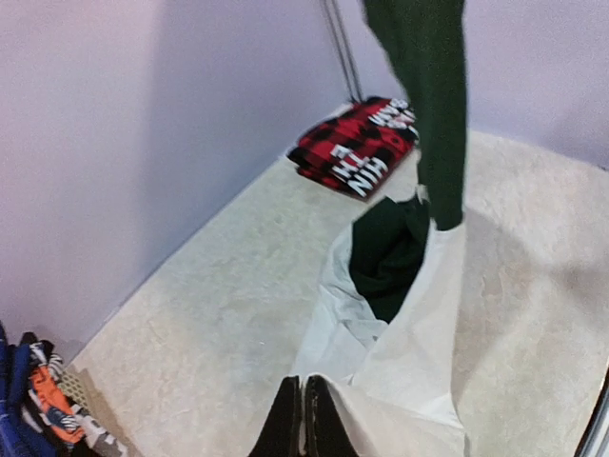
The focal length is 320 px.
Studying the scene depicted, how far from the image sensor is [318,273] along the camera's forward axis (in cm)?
47.5

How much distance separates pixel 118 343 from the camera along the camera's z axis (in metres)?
0.496

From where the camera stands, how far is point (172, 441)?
0.349 meters

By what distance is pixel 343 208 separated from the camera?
0.548 m

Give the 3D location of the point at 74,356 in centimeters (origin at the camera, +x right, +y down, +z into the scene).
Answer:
(-45.6, 26.6, 50.2)

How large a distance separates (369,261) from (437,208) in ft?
0.883

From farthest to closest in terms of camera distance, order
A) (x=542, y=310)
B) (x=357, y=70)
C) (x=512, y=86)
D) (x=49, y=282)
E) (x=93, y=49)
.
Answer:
(x=357, y=70) → (x=512, y=86) → (x=49, y=282) → (x=93, y=49) → (x=542, y=310)

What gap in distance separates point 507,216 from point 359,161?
274 millimetres

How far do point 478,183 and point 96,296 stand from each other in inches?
28.69

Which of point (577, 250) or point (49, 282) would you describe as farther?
point (49, 282)

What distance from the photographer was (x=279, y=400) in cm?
7.7

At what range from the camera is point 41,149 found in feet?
1.268

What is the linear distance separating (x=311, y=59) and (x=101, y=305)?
712 mm

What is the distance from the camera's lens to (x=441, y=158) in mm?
167

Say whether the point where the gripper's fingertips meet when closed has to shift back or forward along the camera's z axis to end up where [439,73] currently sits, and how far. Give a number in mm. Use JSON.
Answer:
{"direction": "forward", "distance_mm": 56}

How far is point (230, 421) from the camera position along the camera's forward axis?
35.5 centimetres

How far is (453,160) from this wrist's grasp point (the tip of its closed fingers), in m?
0.141

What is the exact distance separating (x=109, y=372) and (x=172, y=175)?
1.250ft

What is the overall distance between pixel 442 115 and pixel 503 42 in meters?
0.511

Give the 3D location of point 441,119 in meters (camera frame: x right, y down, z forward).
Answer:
(0.075, -0.056, 0.158)

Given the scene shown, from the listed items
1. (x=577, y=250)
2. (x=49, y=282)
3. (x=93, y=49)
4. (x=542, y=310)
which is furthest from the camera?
(x=49, y=282)

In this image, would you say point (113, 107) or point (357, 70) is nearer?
point (113, 107)

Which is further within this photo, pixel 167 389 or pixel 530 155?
pixel 530 155

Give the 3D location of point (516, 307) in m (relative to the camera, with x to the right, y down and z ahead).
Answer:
(0.268, 0.106, 0.336)

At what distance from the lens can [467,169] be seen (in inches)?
20.44

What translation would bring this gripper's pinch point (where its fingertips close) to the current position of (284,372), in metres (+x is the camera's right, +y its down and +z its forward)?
(-0.023, 0.137, 0.291)

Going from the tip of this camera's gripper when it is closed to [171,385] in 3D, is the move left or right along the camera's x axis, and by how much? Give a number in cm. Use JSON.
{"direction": "left", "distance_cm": 19.3}
